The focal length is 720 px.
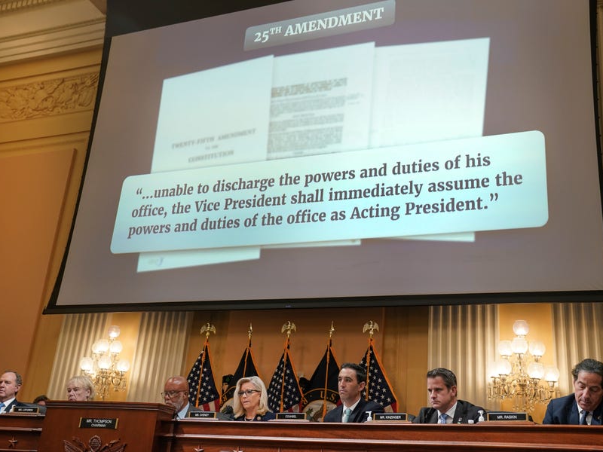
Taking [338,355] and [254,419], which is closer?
[254,419]

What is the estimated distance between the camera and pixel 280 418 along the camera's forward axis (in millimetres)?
3618

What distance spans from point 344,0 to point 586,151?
7.81 ft

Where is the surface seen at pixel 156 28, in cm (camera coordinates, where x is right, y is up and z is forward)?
(-138, 188, 685)

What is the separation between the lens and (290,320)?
595 cm

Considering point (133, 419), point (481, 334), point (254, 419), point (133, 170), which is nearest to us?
point (133, 419)

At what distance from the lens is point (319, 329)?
5825 millimetres

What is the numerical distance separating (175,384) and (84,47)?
4.74 meters

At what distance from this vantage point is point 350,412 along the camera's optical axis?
14.2ft

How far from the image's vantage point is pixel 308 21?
606 centimetres

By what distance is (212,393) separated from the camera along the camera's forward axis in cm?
571

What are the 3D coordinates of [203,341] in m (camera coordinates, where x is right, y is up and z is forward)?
(-0.84, -0.99, 6.18)

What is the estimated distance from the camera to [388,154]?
524 centimetres

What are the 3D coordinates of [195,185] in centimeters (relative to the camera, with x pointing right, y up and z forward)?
(-86, 33, 585)

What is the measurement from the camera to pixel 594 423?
3830 mm

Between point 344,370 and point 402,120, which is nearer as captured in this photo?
point 344,370

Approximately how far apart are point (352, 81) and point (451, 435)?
325 cm

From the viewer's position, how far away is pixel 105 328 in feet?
21.4

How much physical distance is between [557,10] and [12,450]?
452cm

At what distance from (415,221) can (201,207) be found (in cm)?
176

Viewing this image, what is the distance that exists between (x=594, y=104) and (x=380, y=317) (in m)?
2.20

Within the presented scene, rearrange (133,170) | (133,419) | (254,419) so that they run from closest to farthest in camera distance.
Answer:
(133,419) → (254,419) → (133,170)
